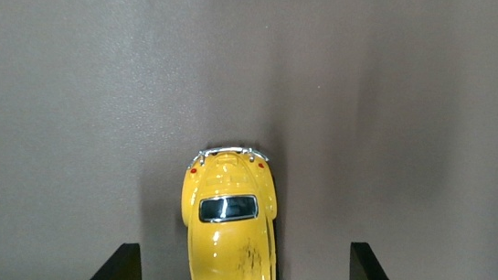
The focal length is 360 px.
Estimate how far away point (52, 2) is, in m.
0.17
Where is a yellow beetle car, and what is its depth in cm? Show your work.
Location: (227, 199)
Edge pixels: (189, 243), (273, 237)
Size in the image = √((273 − 189)² + (243 − 237)²) = 84 px
True size ≈ 3.8 cm
Depth = focal length × true size / size in the image = 360 × 3.8 / 84 = 16.3 cm
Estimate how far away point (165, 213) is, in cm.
18.7
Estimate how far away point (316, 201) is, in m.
0.19
